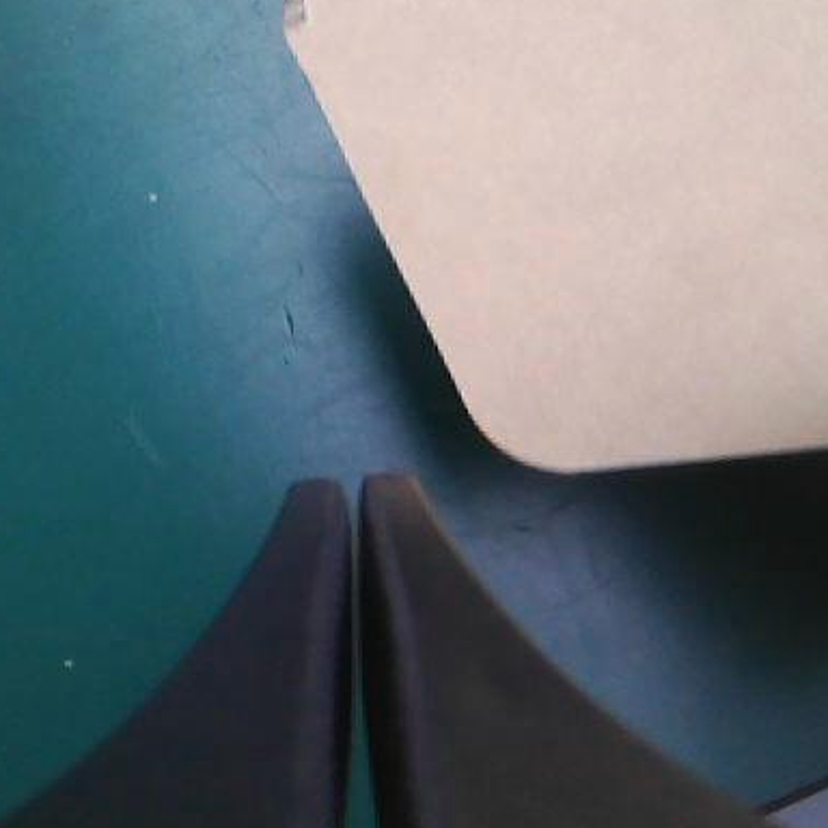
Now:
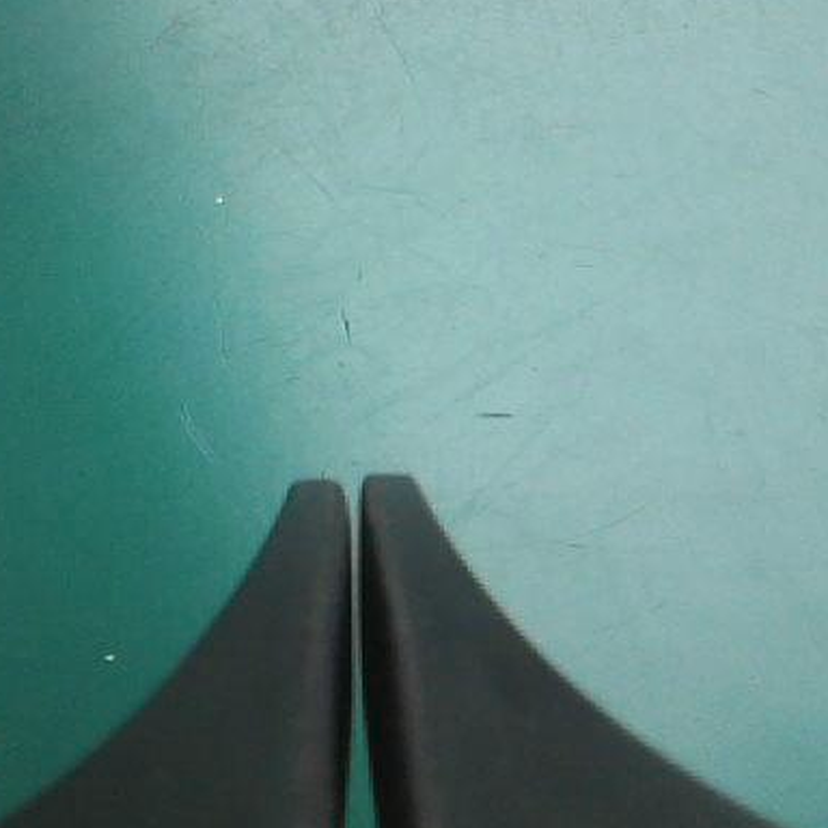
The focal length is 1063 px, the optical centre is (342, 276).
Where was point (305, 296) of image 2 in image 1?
[246, 293]
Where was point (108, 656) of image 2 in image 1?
[67, 662]
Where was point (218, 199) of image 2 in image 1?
[152, 196]
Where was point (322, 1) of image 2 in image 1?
out of view
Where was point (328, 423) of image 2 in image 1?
[276, 422]
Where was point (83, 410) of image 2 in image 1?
[28, 422]
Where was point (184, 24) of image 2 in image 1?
[105, 9]
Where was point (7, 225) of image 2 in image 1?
out of view
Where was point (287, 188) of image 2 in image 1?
[222, 181]
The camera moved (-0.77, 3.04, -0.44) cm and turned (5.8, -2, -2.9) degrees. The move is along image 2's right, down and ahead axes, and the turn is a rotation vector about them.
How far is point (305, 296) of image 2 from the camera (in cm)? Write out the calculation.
Match in image 1: (246, 293)
Lens distortion: small
Corrected for the turn = (246, 293) rotated by (-5.8, 2, 2.9) degrees = (279, 397)
Parallax in y = 397 - 296 = 101 px
Pixels from centre = 397 - 276 = 121 px
Depth = (focal length * move down - pixels from centre * move ahead) / parallax = (1063 * 3.04 - 121 * (-0.44)) / 101 = (3231.52 - (-53.24)) / 101 = 3284.76 / 101 = 32.5 cm
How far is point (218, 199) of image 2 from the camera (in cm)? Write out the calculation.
Match in image 1: (152, 196)
Lens distortion: small
Corrected for the turn = (152, 196) rotated by (-5.8, 2, 2.9) degrees = (192, 295)
Parallax in y = 295 - 199 = 96 px
Pixels from centre = 295 - 276 = 19 px
Depth = (focal length * move down - pixels from centre * move ahead) / parallax = (1063 * 3.04 - 19 * (-0.44)) / 96 = (3231.52 - (-8.36)) / 96 = 3239.88 / 96 = 33.7 cm
